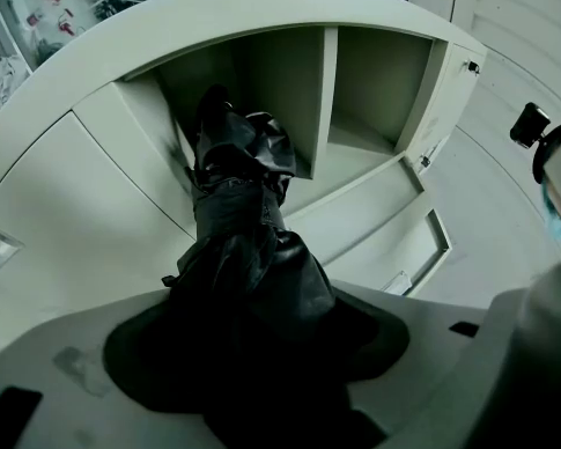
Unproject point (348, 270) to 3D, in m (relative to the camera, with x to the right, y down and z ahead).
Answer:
(0.114, 0.077, 0.289)

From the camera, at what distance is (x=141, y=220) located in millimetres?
126

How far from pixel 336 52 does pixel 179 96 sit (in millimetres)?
383

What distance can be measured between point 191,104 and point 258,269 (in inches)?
18.66

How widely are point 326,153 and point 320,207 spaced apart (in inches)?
5.35

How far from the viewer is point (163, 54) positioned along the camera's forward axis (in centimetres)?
4.9

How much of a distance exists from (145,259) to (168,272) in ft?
0.190

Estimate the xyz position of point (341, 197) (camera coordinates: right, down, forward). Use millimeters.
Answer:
(112, -47, 313)

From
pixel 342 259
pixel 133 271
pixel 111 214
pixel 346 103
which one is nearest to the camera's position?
pixel 111 214

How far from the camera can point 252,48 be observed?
231 mm

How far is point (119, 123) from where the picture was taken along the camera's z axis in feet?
0.203

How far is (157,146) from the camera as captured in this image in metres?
0.097

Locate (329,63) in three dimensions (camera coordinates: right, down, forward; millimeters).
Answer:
(63, -179, 148)

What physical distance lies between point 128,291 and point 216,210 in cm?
25.5

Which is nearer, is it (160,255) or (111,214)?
(111,214)

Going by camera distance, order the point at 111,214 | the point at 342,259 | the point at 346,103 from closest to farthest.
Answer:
the point at 111,214 → the point at 342,259 → the point at 346,103

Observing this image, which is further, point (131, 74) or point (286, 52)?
point (286, 52)

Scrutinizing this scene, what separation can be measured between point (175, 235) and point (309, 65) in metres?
0.260

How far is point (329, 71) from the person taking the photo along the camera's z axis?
15.7 centimetres

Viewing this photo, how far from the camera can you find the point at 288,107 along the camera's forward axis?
261 mm

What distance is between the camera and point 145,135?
78mm

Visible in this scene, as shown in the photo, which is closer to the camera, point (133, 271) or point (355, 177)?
point (133, 271)

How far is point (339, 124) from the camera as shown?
401mm
